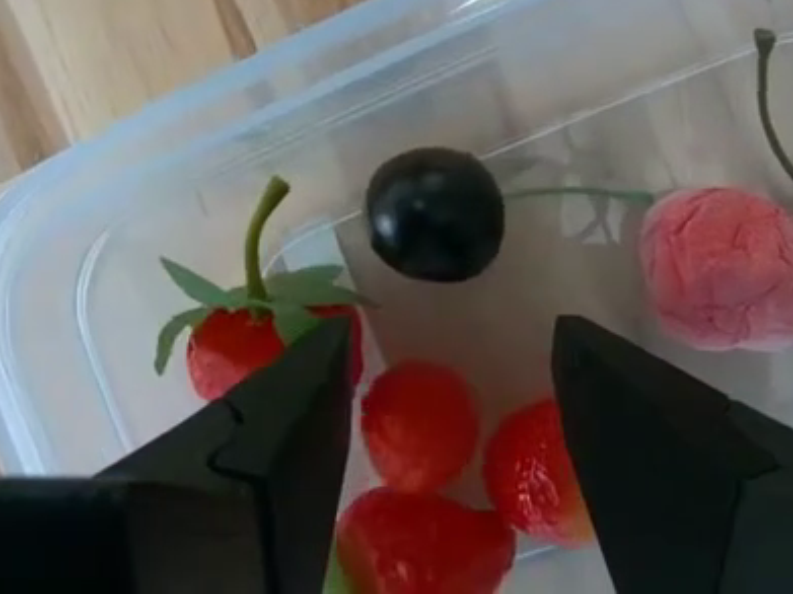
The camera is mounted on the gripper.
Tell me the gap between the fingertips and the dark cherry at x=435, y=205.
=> 2.7cm.
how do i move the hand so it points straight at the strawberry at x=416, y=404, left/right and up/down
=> Left 0.8cm, down 1.7cm.
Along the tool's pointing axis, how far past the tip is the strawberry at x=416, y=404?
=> 1.0cm.
